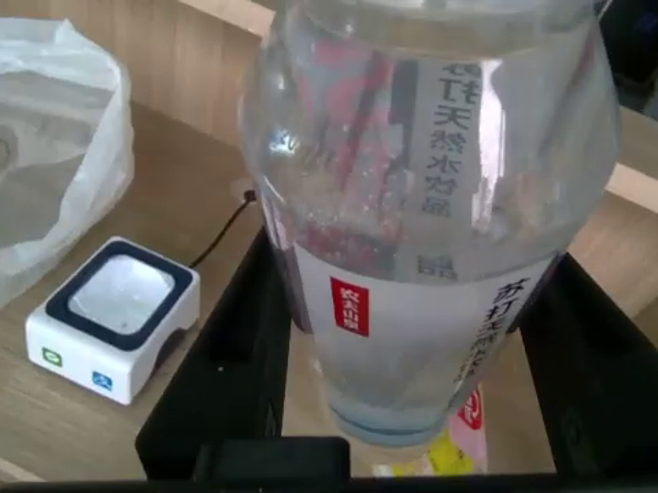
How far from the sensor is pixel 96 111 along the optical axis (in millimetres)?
490

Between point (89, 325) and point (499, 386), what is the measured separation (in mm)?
392

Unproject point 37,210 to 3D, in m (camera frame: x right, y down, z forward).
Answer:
(-0.303, -0.038, 0.482)

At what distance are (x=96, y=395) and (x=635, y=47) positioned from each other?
3.615 m

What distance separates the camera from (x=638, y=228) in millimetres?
480

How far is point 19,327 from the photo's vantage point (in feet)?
1.303

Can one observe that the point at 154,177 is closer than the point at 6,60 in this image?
No

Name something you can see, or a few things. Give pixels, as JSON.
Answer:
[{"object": "bottle", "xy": [431, 206]}]

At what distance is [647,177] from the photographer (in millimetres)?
333

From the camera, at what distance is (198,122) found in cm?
65.4

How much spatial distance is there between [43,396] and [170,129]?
1.324 ft

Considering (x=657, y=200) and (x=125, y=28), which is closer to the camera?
(x=657, y=200)

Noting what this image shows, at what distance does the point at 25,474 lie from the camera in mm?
327

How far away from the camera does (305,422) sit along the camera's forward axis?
1.290 ft

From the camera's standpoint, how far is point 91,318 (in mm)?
358

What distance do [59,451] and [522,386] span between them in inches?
16.87

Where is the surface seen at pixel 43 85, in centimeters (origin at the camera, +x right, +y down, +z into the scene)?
(-28.3, -16.0, 45.9)

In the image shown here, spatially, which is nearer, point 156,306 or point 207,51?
point 156,306
